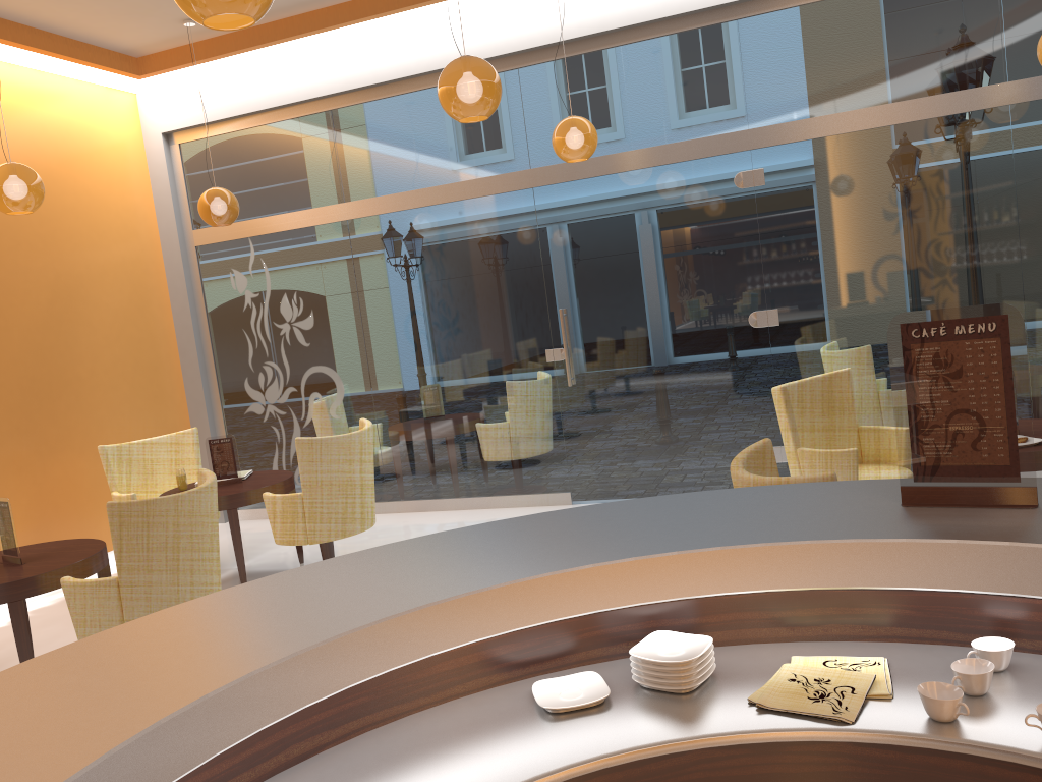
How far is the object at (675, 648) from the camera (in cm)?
187.8
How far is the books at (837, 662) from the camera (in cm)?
179.6
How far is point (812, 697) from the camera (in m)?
1.73
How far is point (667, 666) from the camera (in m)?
1.87
